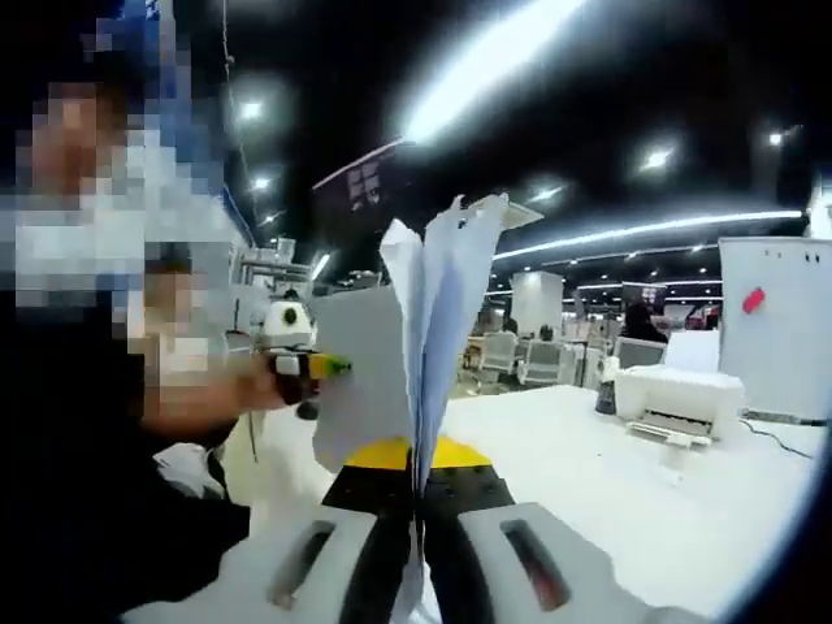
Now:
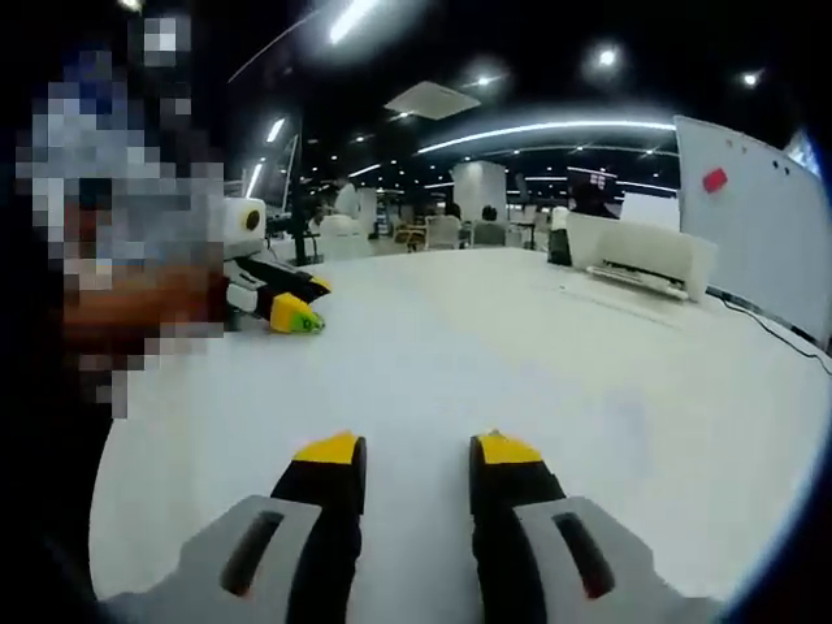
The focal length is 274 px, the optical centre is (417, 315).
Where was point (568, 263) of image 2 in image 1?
[613, 412]
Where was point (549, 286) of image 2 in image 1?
[590, 449]
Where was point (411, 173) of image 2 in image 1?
hidden
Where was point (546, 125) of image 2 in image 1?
[602, 235]
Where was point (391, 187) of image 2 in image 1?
hidden
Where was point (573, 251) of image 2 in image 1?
[618, 404]
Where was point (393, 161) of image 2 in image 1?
hidden
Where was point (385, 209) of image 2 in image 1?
hidden
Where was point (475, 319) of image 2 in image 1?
[524, 499]
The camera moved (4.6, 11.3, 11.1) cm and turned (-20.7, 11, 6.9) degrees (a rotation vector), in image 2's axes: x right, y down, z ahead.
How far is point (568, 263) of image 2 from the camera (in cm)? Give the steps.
In image 1: (613, 412)
Lens distortion: too large to triangulate
Estimated depth ≈ 69.0 cm
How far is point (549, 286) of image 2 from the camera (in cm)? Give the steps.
In image 1: (590, 449)
Lens distortion: too large to triangulate
Estimated depth ≈ 44.1 cm
